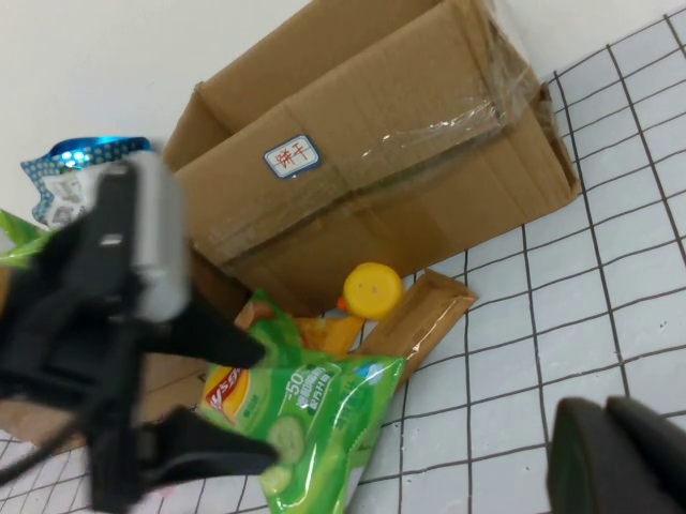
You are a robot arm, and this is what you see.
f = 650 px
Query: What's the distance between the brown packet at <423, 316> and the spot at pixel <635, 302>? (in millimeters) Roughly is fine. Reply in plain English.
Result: The brown packet at <423, 316> and the spot at pixel <635, 302> are 144 mm apart.
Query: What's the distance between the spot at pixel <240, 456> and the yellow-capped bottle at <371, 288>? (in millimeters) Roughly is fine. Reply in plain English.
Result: The spot at pixel <240, 456> and the yellow-capped bottle at <371, 288> are 230 mm apart.
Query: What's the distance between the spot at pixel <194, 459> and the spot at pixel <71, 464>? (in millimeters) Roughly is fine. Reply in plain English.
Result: The spot at pixel <194, 459> and the spot at pixel <71, 464> are 466 mm apart.
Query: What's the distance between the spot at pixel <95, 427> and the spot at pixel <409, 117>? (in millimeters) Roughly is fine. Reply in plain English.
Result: The spot at pixel <95, 427> and the spot at pixel <409, 117> are 261 mm apart.
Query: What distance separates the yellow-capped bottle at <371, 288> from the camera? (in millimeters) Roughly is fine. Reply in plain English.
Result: The yellow-capped bottle at <371, 288> appears at a camera distance of 520 mm.
